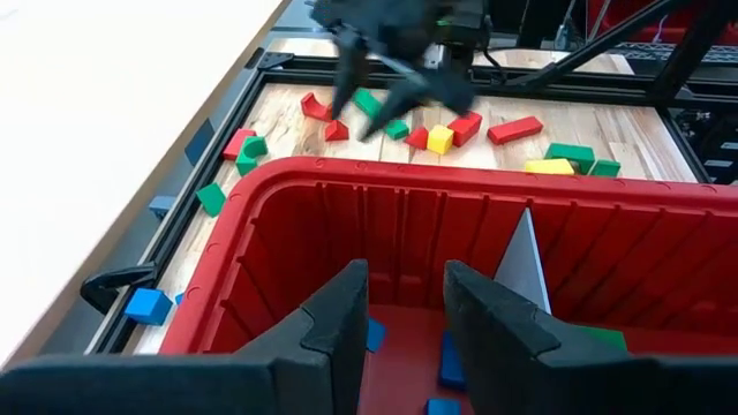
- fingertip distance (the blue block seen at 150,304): 394 mm.
